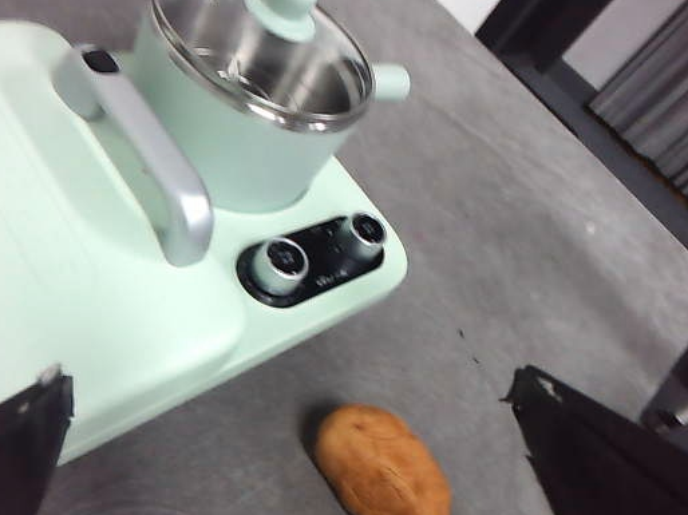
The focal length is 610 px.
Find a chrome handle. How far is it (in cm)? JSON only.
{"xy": [89, 80], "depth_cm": 32.9}
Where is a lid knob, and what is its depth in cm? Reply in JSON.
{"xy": [281, 7], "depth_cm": 37.1}
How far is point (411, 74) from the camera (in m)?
0.803
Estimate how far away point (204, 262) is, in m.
0.330
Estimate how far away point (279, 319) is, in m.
0.374
